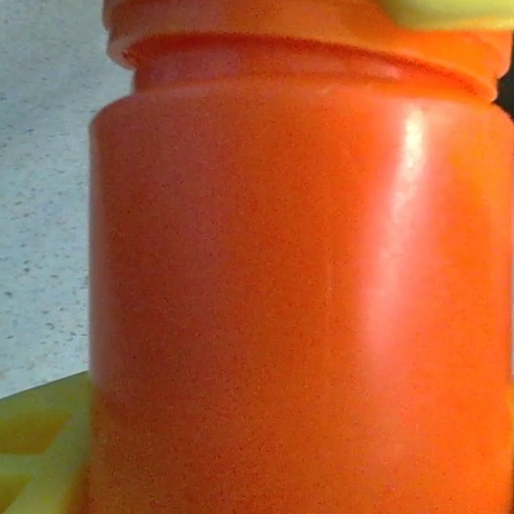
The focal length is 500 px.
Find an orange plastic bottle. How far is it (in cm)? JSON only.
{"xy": [301, 190], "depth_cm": 4.7}
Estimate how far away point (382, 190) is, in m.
0.048
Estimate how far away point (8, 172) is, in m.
0.379
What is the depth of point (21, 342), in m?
0.297
